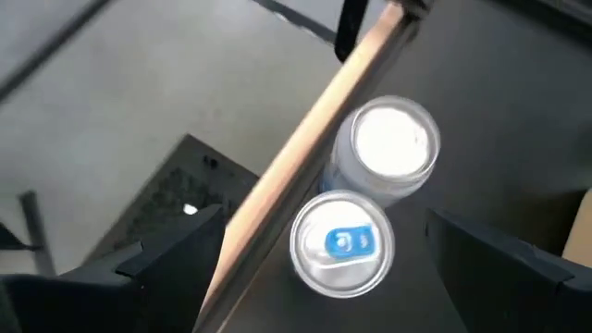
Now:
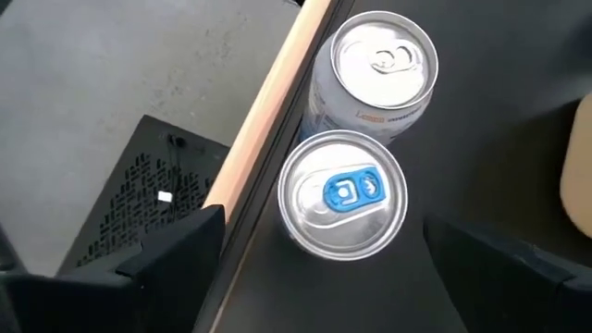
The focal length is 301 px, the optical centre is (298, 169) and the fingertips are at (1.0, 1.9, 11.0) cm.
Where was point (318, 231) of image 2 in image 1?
[317, 270]
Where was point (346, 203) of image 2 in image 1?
[342, 252]
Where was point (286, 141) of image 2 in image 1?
[305, 185]
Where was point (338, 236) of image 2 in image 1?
[332, 276]
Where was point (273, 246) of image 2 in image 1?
[278, 277]
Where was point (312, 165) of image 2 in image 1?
[321, 217]
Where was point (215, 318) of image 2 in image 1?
[218, 329]
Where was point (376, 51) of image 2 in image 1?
[390, 127]
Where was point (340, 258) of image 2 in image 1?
[333, 295]
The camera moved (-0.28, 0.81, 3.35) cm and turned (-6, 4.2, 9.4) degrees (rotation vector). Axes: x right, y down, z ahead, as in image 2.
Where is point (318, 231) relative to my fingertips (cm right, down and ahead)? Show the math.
Same point in image 1: (317, 270)
Lens distortion: small
Without the rotation = (317, 270) rotated by (6, -4.2, -9.4) degrees = (308, 233)
Disparity in x = 308 - 318 = -10 px
Pixels from centre = 308 - 298 = 10 px
Depth = (focal length * move right - pixels from centre * move ahead) / disparity = (301 * (-0.28) - 10 * 3.35) / (-10) = (-84.28 - 33.5) / (-10) = -117.78 / (-10) = 11.8 cm
Right of the camera = (x - centre x) * depth / focal length = (318 - 298) * 11.8 / 301 = 0.8 cm
Down from the camera = (y - centre y) * depth / focal length = (231 - 169) * 11.8 / 301 = 2.4 cm
Offset = (right, down, depth) - fingertips = (0.8, 2.4, 11.8) - (1.0, 1.9, 11.0) = (-0.2, 0.5, 0.8) cm
Is that point where the fingertips would close? maybe
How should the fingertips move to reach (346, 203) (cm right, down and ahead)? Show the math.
Same point in image 1: (342, 252)
Lens distortion: small
Without the rotation = (342, 252) rotated by (6, -4.2, -9.4) degrees = (329, 212)
Disparity in x = 329 - 346 = -17 px
Pixels from centre = 329 - 298 = 31 px
Depth = (focal length * move right - pixels from centre * move ahead) / disparity = (301 * (-0.28) - 31 * 3.35) / (-17) = (-84.28 - 103.85) / (-17) = -188.13 / (-17) = 11.1 cm
Right of the camera = (x - centre x) * depth / focal length = (346 - 298) * 11.1 / 301 = 1.8 cm
Down from the camera = (y - centre y) * depth / focal length = (203 - 169) * 11.1 / 301 = 1.3 cm
Offset = (right, down, depth) - fingertips = (1.8, 1.3, 11.1) - (1.0, 1.9, 11.0) = (0.8, -0.6, 0.1) cm
Is that point where the fingertips would close? yes
